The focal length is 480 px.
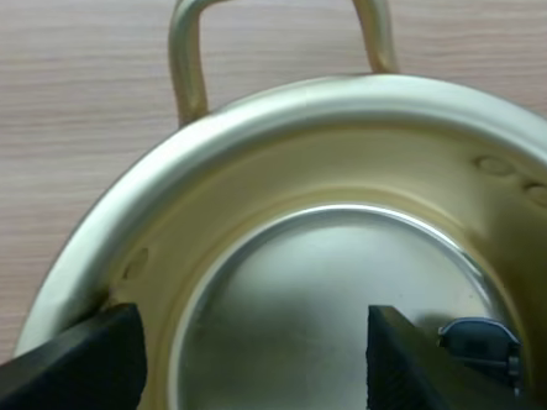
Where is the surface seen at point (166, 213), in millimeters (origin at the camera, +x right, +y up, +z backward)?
(-26, -2, -119)

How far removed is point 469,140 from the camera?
0.380 ft

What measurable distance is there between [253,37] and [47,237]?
0.367ft

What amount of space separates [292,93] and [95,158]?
10.4 centimetres

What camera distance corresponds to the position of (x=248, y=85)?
0.193 metres

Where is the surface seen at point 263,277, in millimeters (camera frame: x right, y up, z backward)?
(-3, -26, -175)

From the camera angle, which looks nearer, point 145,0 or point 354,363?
point 354,363

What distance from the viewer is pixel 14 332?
0.178 m

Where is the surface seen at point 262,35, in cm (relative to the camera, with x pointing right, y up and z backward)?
(-0.4, 7.0, -19.7)

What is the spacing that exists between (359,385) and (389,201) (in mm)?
66

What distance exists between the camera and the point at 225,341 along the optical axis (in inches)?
6.76

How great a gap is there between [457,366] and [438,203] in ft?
0.275

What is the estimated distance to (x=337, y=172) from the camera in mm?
154

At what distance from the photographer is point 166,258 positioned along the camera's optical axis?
0.141 m

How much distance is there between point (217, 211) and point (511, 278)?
101 millimetres

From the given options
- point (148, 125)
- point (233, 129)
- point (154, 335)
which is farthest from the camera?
point (148, 125)

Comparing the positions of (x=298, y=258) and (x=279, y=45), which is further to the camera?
(x=279, y=45)

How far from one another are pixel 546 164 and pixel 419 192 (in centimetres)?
5.1

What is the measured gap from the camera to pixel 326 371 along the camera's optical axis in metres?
0.169

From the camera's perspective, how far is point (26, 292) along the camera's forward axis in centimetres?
18.0

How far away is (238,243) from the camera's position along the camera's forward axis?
17.3 cm

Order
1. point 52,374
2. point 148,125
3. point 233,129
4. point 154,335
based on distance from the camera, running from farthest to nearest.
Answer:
1. point 148,125
2. point 154,335
3. point 233,129
4. point 52,374

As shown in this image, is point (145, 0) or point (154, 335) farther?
point (145, 0)
